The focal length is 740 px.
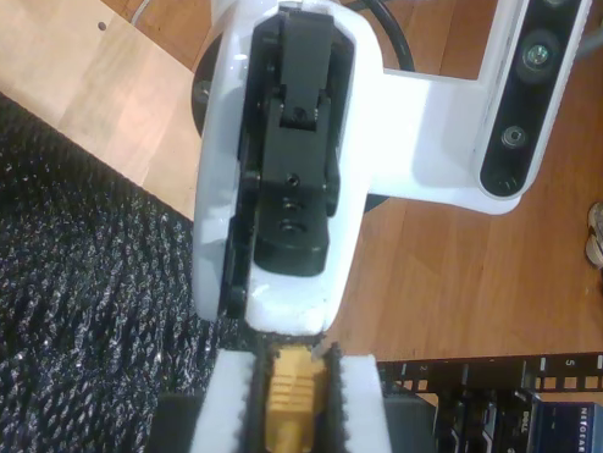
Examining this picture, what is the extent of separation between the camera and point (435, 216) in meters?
2.447

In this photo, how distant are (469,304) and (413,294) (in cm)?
29.8

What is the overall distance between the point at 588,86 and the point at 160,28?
226.2 centimetres

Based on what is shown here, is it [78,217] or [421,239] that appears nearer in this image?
[78,217]

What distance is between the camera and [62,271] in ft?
1.615

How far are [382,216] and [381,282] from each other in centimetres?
20.2

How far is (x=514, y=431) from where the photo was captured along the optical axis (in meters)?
0.565

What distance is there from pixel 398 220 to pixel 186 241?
178.4cm

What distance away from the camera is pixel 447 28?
2651 mm

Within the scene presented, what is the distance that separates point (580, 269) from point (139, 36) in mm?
2724

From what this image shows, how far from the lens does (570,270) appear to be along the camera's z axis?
3021mm

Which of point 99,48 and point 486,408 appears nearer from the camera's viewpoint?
point 486,408

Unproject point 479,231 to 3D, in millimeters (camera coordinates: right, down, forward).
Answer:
(622, 17, 2610)

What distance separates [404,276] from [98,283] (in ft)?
6.033

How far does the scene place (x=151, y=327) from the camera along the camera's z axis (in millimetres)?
532

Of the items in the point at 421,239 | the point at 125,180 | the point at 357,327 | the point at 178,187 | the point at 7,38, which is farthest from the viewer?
the point at 421,239

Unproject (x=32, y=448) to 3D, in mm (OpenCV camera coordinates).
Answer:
(-73, 60, 204)

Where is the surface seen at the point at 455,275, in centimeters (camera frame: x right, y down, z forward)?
(51.3, 16.2, 247.6)

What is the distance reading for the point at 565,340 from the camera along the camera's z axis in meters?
2.924

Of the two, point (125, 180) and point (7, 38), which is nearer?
point (125, 180)

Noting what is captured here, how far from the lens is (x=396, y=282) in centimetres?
225.3

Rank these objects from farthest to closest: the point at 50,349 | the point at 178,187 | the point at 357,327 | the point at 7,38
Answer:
the point at 357,327, the point at 178,187, the point at 7,38, the point at 50,349

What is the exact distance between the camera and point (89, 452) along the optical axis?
486 mm
